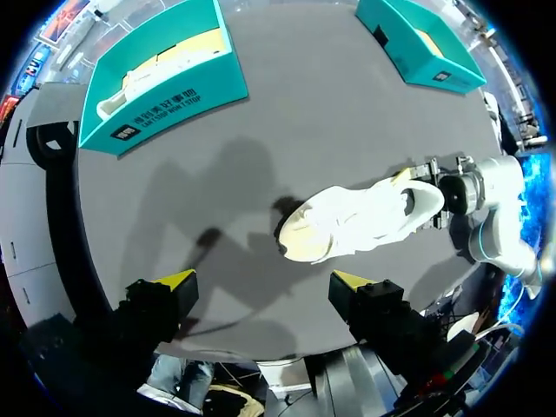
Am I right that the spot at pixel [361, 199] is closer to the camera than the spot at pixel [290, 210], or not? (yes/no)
Yes

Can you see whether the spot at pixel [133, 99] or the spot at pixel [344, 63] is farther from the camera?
The spot at pixel [344, 63]

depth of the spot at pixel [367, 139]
31.2 centimeters

